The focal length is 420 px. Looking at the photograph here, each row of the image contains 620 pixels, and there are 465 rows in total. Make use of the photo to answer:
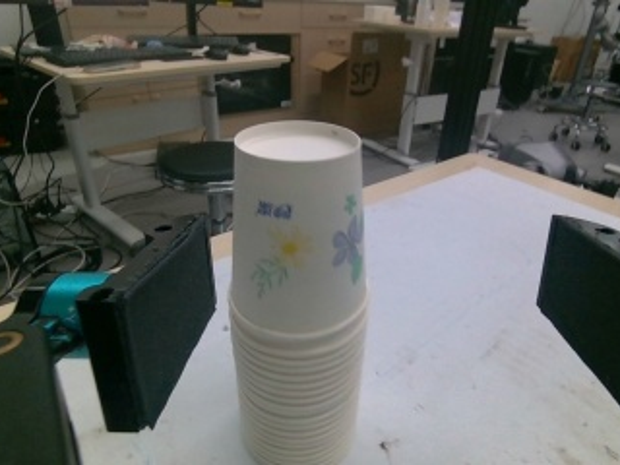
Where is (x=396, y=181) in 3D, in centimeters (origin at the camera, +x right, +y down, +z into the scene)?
(13.4, -7.9, 64.0)

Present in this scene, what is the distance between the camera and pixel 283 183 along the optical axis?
15.8cm

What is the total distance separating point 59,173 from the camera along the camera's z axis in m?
2.091

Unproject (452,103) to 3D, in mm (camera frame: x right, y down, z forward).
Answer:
(485, -438, 1394)

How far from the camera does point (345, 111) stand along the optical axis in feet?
8.360

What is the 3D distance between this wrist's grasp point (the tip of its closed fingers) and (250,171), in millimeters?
71

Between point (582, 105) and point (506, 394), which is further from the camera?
point (582, 105)

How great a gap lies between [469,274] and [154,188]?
6.146 feet

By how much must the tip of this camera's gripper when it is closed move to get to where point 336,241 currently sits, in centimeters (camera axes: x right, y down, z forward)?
(-0.7, -0.4, 6.1)

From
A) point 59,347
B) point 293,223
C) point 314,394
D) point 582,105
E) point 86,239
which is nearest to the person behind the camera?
point 59,347

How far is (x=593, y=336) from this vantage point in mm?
82

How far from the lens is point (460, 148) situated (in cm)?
145.2

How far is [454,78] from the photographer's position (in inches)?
53.58

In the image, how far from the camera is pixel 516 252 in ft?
1.497

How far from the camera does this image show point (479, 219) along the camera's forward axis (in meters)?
0.521

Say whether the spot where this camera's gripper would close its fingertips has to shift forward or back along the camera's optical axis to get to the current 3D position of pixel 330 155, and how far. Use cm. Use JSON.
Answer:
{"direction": "forward", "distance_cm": 4.8}

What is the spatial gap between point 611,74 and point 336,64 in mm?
3033

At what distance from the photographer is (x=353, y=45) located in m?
2.369

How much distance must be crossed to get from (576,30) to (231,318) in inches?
187.80

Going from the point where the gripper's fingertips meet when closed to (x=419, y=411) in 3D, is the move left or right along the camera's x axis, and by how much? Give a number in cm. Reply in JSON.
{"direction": "right", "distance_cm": 5.7}

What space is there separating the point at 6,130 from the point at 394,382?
2.619m

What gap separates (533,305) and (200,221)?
371 mm

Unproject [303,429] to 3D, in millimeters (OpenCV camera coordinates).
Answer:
(-3, 104, 222)

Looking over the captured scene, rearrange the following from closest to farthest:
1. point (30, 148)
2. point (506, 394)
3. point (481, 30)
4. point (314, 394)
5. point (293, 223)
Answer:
1. point (293, 223)
2. point (314, 394)
3. point (506, 394)
4. point (481, 30)
5. point (30, 148)

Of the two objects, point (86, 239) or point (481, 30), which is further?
point (86, 239)

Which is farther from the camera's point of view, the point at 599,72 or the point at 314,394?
the point at 599,72

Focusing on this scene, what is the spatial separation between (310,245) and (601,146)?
133.17 inches
